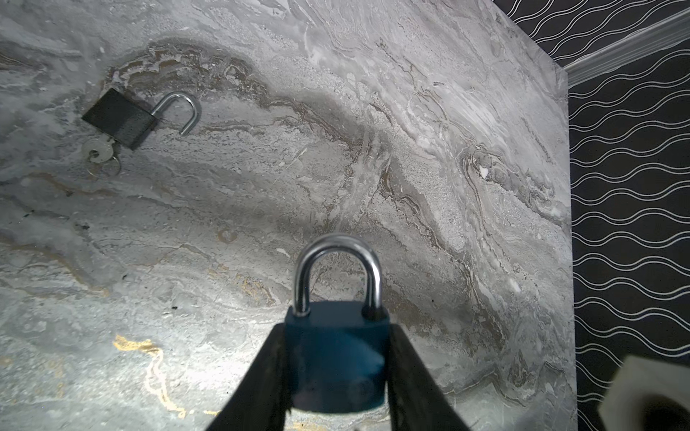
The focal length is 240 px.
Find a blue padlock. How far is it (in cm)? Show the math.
Location: (336, 333)
Opposite edges: (285, 321), (389, 325)
Span in pixels = √((389 - 285)² + (325 - 321)²) = 104 px
Actual span ≈ 3.6 cm
Depth = focal length × actual span / span in pixels = 240 × 3.6 / 104 = 8.3 cm
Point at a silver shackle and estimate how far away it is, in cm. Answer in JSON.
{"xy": [331, 243], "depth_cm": 8.2}
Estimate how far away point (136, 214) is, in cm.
18.0
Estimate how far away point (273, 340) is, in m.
0.079
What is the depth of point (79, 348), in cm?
16.0
